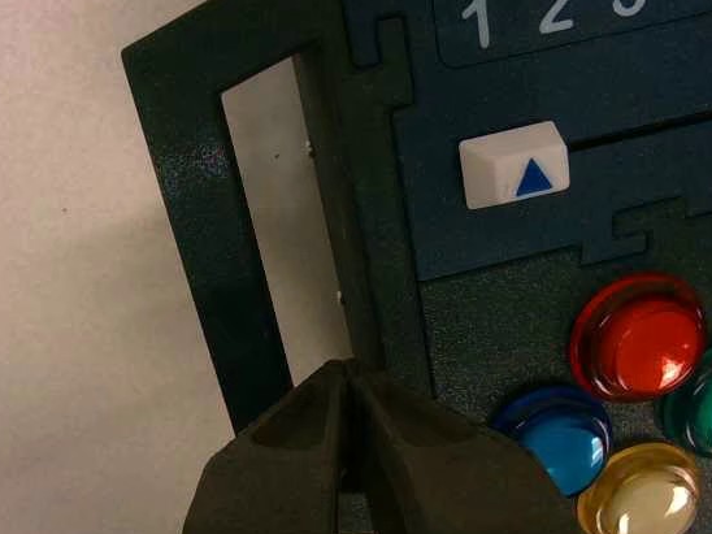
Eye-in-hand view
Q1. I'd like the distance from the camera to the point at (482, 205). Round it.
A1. about 5in

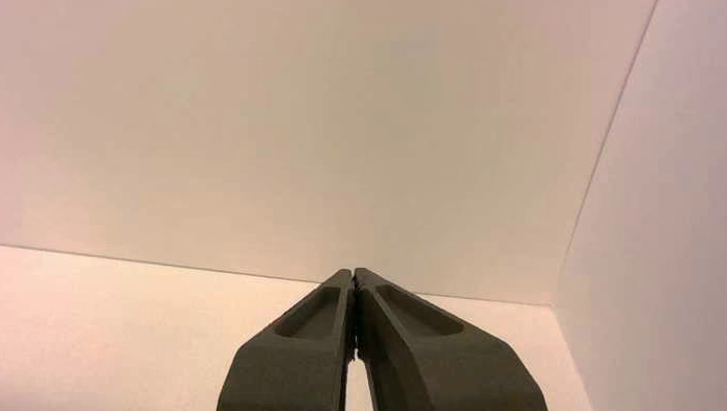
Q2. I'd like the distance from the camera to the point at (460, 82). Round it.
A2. about 21in

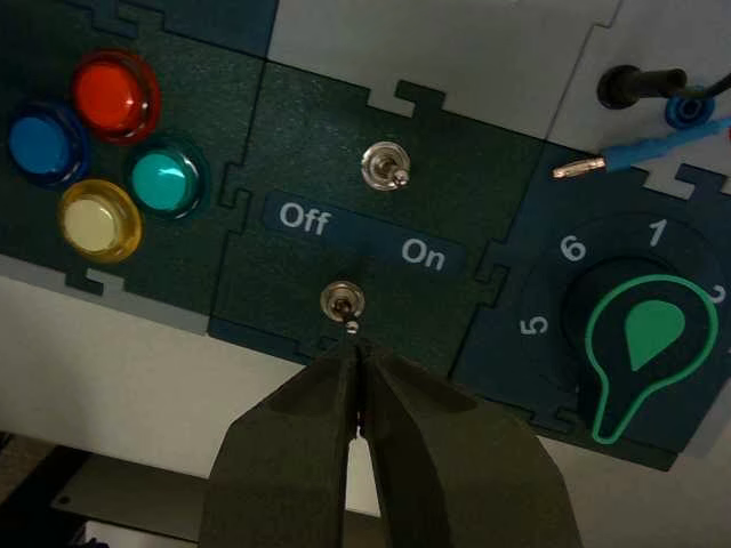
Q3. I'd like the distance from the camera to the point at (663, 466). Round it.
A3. about 8in

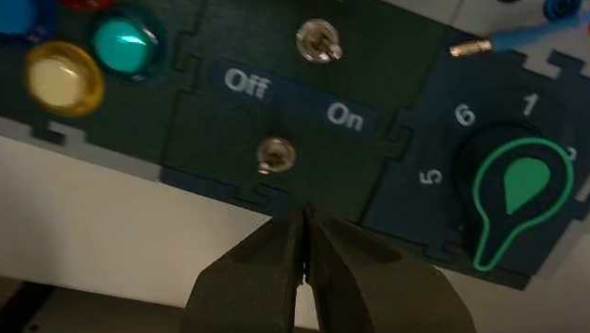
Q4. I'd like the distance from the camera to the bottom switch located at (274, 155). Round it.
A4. about 7in

